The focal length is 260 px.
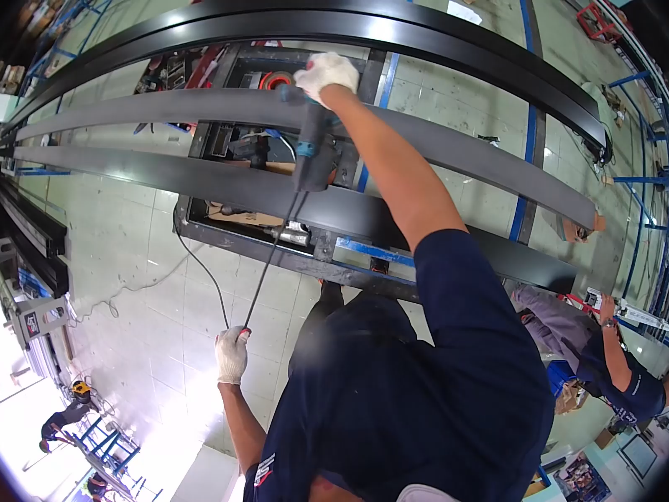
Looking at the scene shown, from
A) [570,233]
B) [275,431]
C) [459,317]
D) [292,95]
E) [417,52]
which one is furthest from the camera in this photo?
[570,233]

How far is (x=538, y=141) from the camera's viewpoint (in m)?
0.58

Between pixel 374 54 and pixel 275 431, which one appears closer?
pixel 275 431

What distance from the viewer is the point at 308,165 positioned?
0.51 meters

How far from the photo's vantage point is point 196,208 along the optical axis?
2.531 feet

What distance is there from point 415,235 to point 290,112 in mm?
464

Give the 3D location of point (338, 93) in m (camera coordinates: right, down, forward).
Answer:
(0.007, -0.264, 0.372)

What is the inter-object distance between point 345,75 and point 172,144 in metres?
1.54

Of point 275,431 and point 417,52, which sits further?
point 417,52

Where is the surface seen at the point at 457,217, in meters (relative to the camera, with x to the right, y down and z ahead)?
(0.148, -0.040, 0.284)

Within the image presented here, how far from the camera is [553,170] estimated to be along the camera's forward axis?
1258 millimetres

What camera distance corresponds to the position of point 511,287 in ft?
2.22

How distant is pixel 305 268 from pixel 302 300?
841mm

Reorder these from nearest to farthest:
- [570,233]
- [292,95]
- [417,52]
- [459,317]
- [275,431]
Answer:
[459,317] → [275,431] → [292,95] → [417,52] → [570,233]

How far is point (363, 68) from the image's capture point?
1.944 ft

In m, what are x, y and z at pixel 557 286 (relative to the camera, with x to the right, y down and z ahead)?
(0.750, 0.126, 0.616)

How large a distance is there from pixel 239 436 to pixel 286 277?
3.619 feet

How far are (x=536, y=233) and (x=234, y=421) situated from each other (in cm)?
182.4

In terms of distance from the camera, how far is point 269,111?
1.854ft

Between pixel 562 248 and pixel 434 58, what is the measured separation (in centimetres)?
172.4

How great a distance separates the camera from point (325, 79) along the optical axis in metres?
0.38

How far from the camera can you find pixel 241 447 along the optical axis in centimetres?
39.2

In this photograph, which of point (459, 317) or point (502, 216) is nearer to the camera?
point (459, 317)
